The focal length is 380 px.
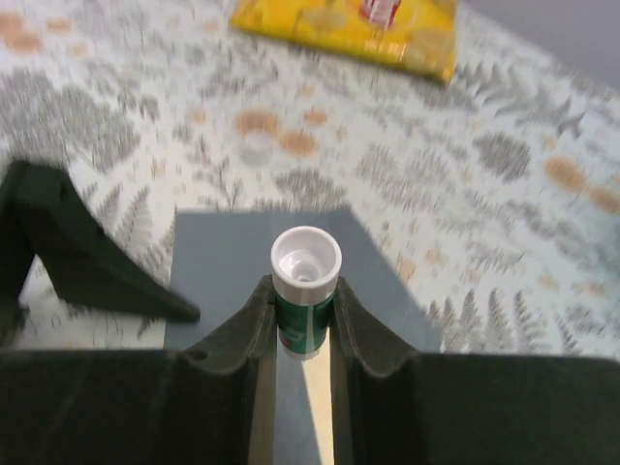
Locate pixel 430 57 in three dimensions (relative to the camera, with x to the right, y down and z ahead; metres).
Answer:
(0.122, -0.182, 0.385)

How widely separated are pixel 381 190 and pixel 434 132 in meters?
0.097

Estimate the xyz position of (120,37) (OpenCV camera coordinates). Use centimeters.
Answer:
(-19.1, -20.0, 37.8)

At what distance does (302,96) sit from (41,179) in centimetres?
26.5

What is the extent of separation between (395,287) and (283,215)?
9.7 cm

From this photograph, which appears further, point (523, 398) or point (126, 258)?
point (126, 258)

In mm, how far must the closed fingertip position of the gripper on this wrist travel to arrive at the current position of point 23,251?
121

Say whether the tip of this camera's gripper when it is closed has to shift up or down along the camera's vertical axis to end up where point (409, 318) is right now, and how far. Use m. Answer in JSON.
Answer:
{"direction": "down", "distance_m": 0.036}

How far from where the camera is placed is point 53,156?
29.1 centimetres

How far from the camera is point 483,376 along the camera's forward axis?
0.033 m

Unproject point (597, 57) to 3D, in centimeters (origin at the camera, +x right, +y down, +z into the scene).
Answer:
(34.2, -21.3, 44.8)

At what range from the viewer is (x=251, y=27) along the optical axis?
15.46 inches

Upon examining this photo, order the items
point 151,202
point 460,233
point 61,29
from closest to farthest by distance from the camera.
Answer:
1. point 151,202
2. point 460,233
3. point 61,29

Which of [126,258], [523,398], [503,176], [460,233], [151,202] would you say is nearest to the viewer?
[523,398]

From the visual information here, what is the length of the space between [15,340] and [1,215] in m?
0.123

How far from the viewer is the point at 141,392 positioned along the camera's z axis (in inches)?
1.23

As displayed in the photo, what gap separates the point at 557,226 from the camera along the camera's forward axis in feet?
1.040

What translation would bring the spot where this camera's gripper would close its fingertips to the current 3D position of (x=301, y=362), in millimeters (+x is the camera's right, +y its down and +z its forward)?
(-4, 57, 79)

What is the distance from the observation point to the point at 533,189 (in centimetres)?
33.6

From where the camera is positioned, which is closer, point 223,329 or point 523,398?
point 523,398

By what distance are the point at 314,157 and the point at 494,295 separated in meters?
0.177

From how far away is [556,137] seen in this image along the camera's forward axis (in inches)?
14.96

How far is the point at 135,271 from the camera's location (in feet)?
0.638

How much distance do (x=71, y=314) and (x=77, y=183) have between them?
0.104 m

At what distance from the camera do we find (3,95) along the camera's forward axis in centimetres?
31.7

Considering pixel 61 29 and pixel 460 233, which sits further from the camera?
pixel 61 29

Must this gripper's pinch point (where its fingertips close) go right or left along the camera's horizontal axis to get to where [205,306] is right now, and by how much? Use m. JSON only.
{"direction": "left", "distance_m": 0.065}
